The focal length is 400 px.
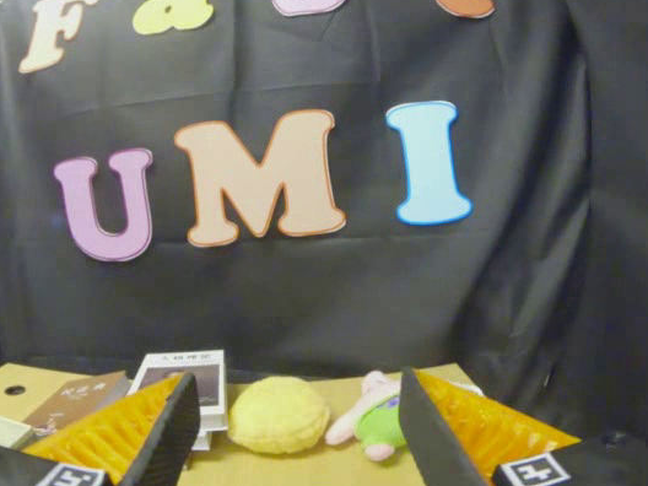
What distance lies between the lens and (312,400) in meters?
0.589

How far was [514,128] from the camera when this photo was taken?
2.945ft

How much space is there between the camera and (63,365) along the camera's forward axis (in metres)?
0.950

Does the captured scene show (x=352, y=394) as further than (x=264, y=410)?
Yes

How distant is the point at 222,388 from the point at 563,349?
2.998ft

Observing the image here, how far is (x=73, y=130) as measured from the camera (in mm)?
920

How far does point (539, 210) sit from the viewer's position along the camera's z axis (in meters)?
0.918

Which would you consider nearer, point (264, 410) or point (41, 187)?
point (264, 410)

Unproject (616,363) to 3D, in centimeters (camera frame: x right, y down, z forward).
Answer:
(72.3, 35.0, 75.6)

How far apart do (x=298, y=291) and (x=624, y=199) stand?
85.4 cm

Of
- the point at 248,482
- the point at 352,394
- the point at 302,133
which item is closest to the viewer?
the point at 248,482

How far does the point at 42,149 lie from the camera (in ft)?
3.028

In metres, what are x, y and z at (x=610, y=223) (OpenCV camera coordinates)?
(0.727, -0.044, 0.833)

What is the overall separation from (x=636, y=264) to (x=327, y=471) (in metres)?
0.832

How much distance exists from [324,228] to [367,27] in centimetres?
60.7

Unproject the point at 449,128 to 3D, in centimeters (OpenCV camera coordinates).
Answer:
(31.3, -31.9, 92.1)

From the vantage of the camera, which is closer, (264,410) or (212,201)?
(264,410)

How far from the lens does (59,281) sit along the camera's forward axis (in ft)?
3.139

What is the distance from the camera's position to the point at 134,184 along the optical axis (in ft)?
3.067

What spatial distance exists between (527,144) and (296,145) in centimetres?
57.4

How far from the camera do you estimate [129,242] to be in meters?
0.954

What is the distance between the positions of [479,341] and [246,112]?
88.2cm

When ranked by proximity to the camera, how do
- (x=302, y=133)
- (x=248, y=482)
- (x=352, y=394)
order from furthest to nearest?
(x=302, y=133) > (x=352, y=394) > (x=248, y=482)
